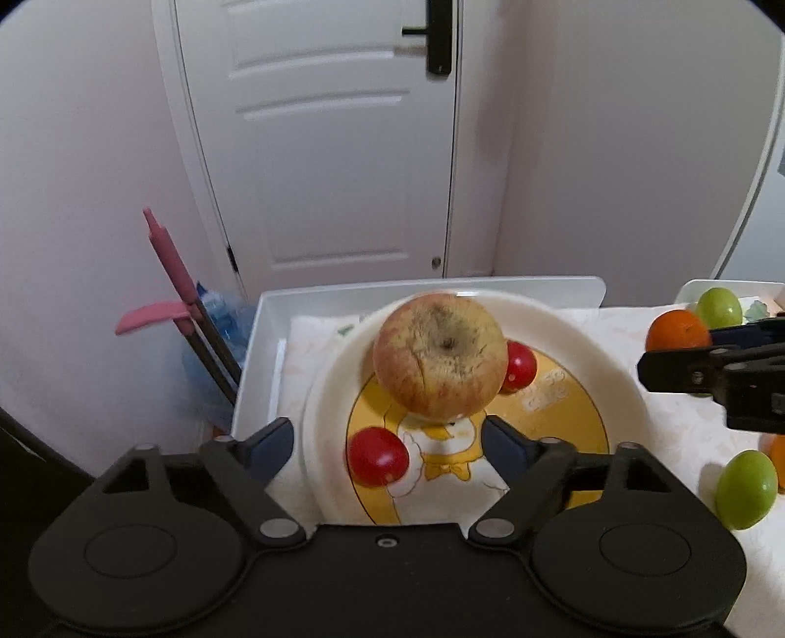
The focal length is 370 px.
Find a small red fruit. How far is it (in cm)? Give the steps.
Pixel: (377, 457)
Edges: (348, 465), (405, 447)
Size in the image = sqrt((405 - 348)**2 + (465 - 447)**2) = 60 px
Real size ~ 3.1 cm
Distance = focal length * real size / size in the image = 370 * 3.1 / 60 = 19.1 cm
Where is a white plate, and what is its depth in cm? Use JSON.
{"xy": [524, 320], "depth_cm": 24.7}
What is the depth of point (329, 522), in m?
0.147
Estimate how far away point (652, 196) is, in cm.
46.6
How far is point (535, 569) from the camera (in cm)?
4.8
